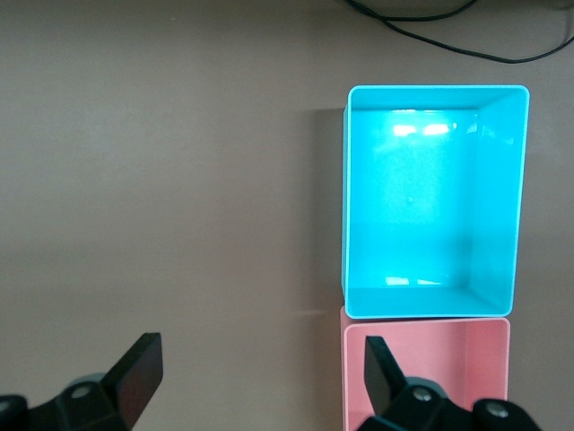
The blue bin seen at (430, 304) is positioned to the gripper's right.
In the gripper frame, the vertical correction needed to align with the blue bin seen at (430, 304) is 11 centimeters down.
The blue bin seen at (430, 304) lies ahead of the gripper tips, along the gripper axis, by 34 centimeters.
